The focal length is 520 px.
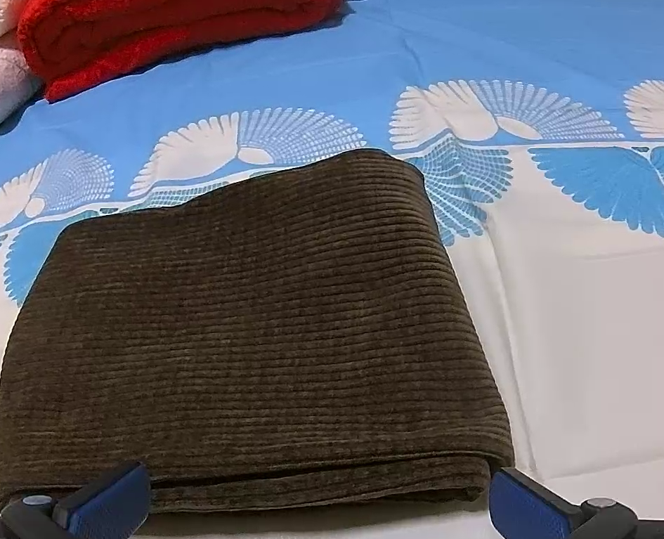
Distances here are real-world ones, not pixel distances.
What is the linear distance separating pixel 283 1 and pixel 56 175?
1.531 ft

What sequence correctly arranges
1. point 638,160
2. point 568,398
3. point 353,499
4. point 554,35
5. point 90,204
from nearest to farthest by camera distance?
point 353,499
point 568,398
point 638,160
point 90,204
point 554,35

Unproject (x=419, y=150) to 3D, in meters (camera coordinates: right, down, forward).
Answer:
(0.090, -0.125, 0.536)

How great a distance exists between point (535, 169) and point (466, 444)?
32.6 centimetres

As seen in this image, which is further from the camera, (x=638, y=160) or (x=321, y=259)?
(x=638, y=160)

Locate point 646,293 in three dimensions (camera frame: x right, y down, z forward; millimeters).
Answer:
(247, 11, 361)

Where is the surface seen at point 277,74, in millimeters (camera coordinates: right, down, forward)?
(-78, -292, 742)

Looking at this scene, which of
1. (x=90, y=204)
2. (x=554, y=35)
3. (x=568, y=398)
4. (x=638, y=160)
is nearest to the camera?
(x=568, y=398)

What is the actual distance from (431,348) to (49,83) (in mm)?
918

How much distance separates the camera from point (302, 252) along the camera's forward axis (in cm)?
36.9

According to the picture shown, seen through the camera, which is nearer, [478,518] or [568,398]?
[478,518]

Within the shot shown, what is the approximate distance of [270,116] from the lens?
0.645m

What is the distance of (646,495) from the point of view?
25.3 centimetres

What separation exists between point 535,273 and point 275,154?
313 millimetres

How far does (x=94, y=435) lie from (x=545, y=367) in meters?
0.295

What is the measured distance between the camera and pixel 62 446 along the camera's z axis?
11.10 inches

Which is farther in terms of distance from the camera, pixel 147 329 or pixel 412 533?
pixel 147 329

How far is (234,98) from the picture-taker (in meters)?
0.706

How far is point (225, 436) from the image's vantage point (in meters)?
0.276

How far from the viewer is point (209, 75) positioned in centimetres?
78.8

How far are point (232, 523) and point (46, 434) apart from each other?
0.134 meters

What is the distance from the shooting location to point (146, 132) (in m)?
0.683

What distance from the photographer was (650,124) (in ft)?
1.748
